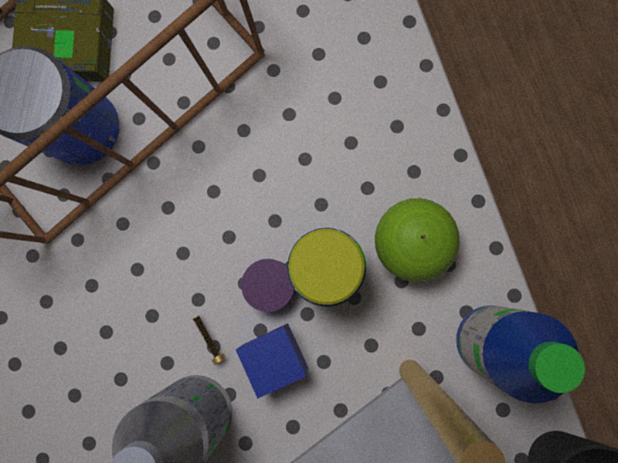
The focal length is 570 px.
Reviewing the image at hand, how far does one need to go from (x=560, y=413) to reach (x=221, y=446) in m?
0.30

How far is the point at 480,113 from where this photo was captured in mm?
1462

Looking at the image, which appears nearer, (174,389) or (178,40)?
(174,389)

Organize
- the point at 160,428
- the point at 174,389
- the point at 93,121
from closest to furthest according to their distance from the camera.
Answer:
the point at 160,428, the point at 174,389, the point at 93,121

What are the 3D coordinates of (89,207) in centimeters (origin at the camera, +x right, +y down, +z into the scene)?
(-20.5, -2.3, 53.6)

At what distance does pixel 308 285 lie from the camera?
0.43 metres

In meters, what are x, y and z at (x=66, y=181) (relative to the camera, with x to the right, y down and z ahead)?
(-0.231, -0.047, 0.546)

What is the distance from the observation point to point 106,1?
0.54 metres

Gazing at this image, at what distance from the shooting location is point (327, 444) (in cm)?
50.2

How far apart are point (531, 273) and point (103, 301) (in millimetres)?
1159

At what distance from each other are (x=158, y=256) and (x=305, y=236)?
0.562 feet

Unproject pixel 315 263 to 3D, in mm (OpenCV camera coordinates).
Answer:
(5, 24, 432)

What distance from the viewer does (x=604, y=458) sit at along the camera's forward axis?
46.5cm

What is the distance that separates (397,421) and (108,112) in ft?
1.24

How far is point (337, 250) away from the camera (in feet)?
1.42

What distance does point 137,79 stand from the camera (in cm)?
55.1

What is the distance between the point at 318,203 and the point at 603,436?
1.22 meters

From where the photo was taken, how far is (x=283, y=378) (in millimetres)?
477

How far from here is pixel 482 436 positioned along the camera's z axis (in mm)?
265

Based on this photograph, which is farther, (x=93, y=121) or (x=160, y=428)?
(x=93, y=121)

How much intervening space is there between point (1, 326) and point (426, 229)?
401 mm

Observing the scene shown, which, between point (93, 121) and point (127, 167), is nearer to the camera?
point (93, 121)

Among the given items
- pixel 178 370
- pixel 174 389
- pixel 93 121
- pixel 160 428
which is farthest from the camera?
pixel 178 370
